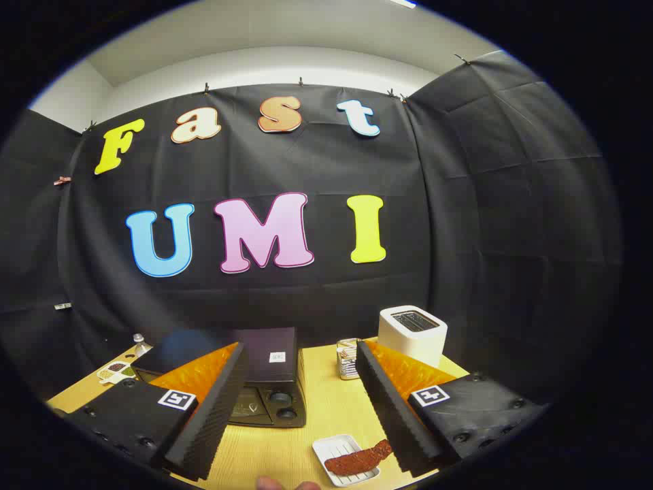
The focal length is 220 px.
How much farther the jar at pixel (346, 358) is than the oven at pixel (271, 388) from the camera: 9.7 in.
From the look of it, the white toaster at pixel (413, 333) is 16.6 in from the camera.
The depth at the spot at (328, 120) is 34.7 in.
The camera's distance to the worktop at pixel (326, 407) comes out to 14.4 in.
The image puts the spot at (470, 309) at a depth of 34.2 in.
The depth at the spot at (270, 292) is 30.9 in.
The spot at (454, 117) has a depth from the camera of 32.3 in.
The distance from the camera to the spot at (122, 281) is 24.0 in.
